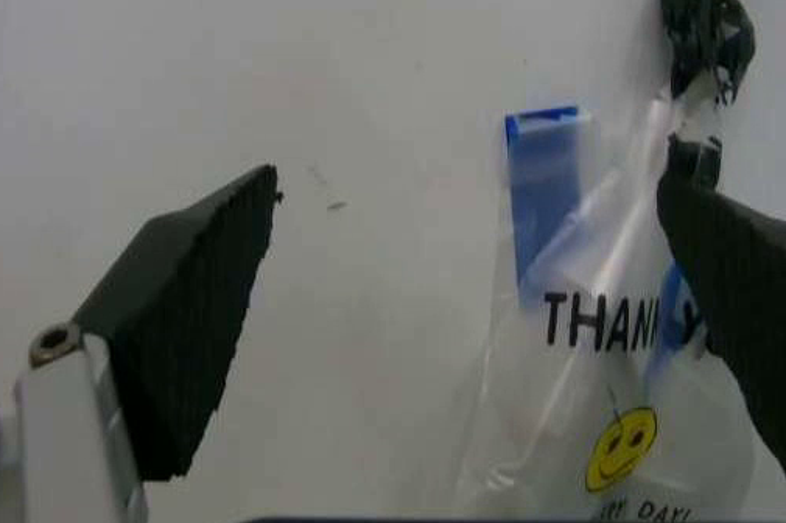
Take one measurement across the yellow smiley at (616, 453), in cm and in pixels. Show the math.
Real span ≈ 7.5 cm
Edge pixels: (588, 490), (650, 410)
Span in pixels = √((650 − 588)² + (490 − 410)²) = 101 px
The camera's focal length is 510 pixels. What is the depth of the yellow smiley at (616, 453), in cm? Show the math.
Distance from the camera = focal length × real span ÷ span in pixels = 510 × 7.5 ÷ 101 = 37.9 cm
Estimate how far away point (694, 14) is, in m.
0.357
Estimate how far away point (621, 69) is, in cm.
37.7
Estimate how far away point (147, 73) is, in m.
0.300
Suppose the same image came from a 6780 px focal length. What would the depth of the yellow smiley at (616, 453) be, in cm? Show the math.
Distance from the camera = focal length × real span ÷ span in pixels = 6780 × 7.5 ÷ 101 = 503.5 cm
